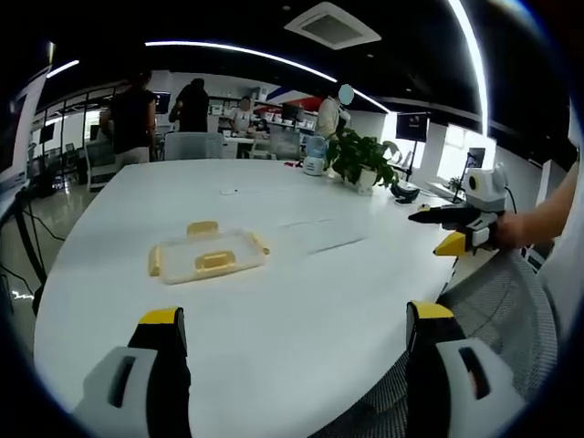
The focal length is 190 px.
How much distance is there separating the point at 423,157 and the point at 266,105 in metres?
4.73

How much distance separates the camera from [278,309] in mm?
228

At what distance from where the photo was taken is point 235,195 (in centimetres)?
55.7

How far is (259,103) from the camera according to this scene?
4402 millimetres

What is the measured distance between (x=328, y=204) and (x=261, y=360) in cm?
51.5

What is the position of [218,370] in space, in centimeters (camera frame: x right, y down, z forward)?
(-7.7, 15.1, 13.6)

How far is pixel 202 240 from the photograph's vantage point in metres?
0.33

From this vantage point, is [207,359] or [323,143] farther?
[323,143]

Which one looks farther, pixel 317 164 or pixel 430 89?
pixel 430 89

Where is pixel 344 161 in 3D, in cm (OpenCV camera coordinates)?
(21.8, -25.4, 82.4)

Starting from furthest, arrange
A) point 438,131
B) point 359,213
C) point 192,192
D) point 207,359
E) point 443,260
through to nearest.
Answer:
point 438,131 → point 359,213 → point 192,192 → point 443,260 → point 207,359

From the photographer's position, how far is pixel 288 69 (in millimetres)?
3916

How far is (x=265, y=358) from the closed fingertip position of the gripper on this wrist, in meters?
0.11

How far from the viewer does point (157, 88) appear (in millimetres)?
2722

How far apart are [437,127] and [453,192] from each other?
2.56 m

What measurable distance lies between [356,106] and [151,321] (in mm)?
7240

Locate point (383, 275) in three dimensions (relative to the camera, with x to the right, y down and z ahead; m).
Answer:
(0.164, 0.106, 0.324)

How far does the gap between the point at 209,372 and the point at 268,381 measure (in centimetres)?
6.0

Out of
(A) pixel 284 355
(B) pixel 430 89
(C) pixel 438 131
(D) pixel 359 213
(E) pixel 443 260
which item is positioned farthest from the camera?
(C) pixel 438 131

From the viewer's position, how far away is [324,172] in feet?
3.63

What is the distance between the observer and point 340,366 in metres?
0.16

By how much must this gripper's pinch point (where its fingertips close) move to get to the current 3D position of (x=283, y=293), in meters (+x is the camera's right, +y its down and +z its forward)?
(-0.015, 0.054, 0.132)

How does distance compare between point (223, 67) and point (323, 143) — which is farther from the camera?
point (223, 67)

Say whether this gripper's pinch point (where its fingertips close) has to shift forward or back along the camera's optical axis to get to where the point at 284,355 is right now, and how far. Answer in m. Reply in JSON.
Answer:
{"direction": "forward", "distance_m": 0.045}

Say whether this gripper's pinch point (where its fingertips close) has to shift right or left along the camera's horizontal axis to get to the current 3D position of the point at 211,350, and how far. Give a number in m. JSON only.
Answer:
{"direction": "left", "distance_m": 0.087}

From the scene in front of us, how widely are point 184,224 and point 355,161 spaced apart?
0.70 metres

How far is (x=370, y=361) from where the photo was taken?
0.546 ft
